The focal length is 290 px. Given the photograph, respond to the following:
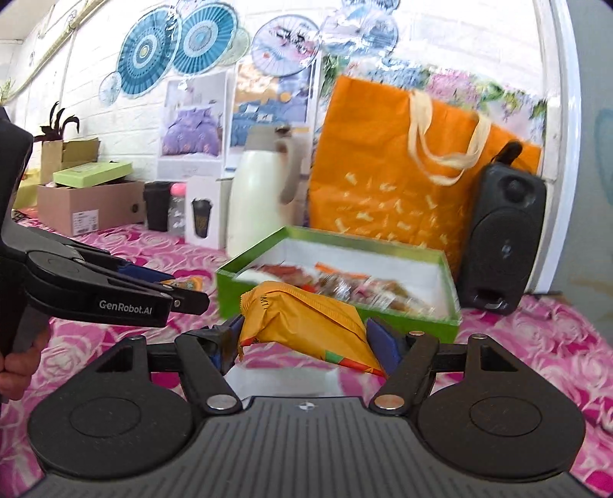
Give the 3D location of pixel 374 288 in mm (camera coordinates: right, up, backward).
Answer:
(78, -45, -327)

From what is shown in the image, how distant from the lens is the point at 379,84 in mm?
396

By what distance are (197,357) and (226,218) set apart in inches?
20.57

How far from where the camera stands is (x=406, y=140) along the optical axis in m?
0.436

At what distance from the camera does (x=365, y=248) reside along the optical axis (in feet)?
1.532

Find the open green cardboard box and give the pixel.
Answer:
(418, 325)

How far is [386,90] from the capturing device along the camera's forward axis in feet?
1.315

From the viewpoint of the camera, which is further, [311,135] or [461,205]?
[311,135]

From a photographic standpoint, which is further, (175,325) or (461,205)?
(461,205)

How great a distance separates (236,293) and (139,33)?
91.7 cm

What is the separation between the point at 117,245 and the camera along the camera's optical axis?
0.506m

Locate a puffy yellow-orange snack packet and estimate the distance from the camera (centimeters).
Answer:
(306, 318), 12.2 centimeters

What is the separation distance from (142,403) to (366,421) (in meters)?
0.049

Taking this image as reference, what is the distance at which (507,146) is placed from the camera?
352 millimetres

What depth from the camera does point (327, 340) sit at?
0.385 ft

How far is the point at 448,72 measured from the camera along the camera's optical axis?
42.0 cm

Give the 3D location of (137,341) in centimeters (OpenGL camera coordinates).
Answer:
(-5.5, -3.0, -7.7)

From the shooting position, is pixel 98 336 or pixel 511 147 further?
pixel 511 147

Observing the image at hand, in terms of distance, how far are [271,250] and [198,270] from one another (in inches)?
5.07
